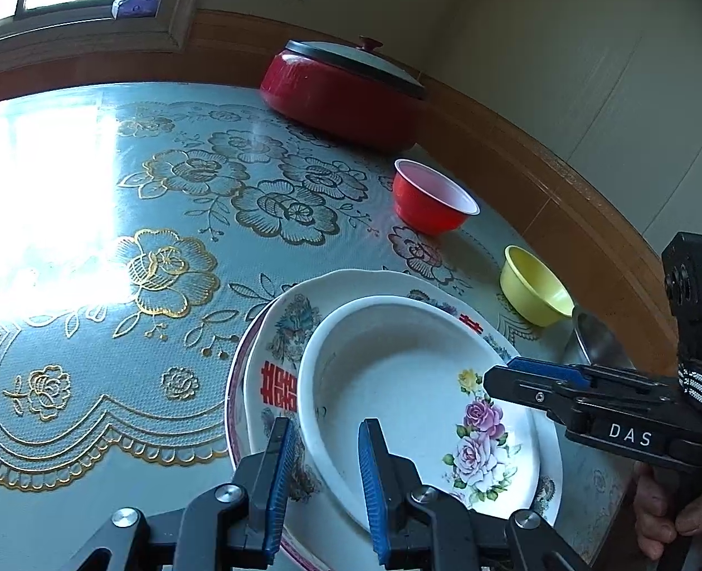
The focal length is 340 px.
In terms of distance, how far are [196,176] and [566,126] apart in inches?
51.36

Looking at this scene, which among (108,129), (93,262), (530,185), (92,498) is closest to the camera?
(92,498)

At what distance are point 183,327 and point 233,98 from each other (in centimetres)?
57.2

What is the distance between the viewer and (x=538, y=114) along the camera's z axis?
109.4 centimetres

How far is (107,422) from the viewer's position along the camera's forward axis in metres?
0.13

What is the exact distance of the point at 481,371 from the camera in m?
0.21

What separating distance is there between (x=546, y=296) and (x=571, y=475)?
24.0cm

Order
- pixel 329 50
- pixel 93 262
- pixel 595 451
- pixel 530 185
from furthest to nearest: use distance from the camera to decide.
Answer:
pixel 530 185 > pixel 329 50 > pixel 595 451 > pixel 93 262

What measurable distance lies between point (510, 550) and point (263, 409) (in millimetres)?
104

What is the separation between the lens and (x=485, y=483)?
0.16m

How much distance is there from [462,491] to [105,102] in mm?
686

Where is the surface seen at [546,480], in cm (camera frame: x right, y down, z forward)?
(12.1, 11.0, 15.6)

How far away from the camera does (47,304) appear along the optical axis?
0.15m

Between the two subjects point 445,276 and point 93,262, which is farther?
point 445,276

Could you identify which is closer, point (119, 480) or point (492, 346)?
point (119, 480)

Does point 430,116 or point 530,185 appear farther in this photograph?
point 430,116

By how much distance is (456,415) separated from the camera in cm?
19.2

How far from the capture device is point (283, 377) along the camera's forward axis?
145 mm

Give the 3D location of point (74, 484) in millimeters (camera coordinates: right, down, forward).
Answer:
(-126, 85, 97)

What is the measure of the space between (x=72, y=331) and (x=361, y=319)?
0.569 ft

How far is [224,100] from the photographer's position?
551mm

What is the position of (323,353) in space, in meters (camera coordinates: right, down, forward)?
(-0.013, 0.033, 0.165)

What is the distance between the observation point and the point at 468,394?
20.3 centimetres
